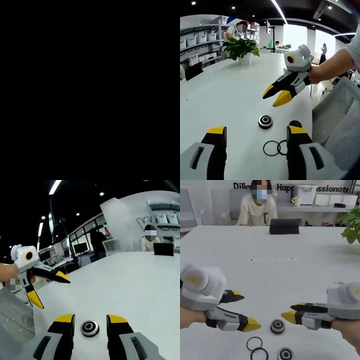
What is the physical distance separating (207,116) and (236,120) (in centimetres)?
12.2

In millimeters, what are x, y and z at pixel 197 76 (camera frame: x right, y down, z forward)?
(-700, -142, 529)

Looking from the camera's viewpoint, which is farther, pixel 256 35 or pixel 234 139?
pixel 256 35

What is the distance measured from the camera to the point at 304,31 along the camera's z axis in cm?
377.2

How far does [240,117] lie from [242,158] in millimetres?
137

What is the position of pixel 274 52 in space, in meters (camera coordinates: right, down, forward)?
(0.148, -1.020, 1.985)

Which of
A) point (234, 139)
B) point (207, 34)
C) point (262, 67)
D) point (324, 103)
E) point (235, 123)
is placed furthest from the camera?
point (207, 34)

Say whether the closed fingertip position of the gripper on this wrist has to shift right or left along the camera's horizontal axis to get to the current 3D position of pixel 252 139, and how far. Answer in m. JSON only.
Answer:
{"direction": "left", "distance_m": 0.034}

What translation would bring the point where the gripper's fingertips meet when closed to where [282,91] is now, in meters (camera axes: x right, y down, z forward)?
(0.043, -0.055, 0.084)

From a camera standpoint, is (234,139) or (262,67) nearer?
(234,139)

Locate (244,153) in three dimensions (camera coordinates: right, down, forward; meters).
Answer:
(-0.059, 0.159, 0.142)

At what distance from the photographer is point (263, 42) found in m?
4.36

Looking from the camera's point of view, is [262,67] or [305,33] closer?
[262,67]

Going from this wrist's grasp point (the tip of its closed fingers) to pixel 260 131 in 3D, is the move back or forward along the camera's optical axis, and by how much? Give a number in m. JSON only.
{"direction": "forward", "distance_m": 0.090}

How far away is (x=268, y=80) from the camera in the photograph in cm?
47.1

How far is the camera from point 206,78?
48.4cm

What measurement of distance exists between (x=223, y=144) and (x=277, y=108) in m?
0.24

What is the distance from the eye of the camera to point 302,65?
8.03 inches

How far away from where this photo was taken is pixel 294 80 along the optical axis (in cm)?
21.1

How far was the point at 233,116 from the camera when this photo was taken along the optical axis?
0.24 metres

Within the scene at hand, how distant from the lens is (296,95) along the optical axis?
361 mm

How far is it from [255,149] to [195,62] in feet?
7.83

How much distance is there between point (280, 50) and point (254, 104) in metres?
3.27

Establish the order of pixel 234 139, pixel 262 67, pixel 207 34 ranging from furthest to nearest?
pixel 207 34 → pixel 262 67 → pixel 234 139

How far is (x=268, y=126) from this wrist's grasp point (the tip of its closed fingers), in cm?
10.1

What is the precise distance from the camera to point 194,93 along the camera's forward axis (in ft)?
1.03

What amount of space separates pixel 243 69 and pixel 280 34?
5.09 m
